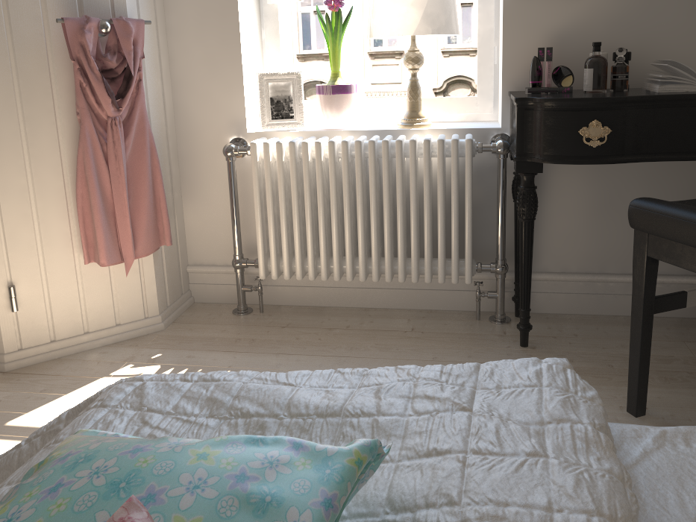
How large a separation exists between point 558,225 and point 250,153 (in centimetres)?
115

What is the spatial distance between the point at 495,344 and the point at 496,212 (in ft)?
1.60

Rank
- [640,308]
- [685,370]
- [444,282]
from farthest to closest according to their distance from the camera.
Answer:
1. [444,282]
2. [685,370]
3. [640,308]

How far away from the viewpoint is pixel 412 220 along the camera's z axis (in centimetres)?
231

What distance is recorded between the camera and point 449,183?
2.41 metres

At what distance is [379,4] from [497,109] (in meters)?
0.65

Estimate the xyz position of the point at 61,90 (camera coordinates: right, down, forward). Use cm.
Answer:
(-92, -55, 209)

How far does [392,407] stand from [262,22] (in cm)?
216

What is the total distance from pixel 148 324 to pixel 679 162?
1965 millimetres

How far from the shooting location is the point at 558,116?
1880 mm

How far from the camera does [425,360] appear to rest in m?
2.15

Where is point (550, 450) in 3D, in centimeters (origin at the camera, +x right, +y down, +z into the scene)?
(21, 20, 71)

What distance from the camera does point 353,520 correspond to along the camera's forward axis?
669 millimetres

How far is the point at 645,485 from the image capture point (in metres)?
0.75

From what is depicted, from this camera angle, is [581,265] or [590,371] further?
[581,265]

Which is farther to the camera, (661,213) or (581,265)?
(581,265)

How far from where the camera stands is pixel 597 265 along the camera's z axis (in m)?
2.40

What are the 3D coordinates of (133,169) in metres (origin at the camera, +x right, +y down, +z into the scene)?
(-0.74, -0.32, 2.26)

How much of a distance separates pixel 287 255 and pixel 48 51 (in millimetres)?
1046

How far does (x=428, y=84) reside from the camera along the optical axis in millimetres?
2557

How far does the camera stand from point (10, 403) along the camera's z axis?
78.1 inches

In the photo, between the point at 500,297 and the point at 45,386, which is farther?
the point at 500,297

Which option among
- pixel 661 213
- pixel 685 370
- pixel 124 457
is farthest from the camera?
pixel 685 370
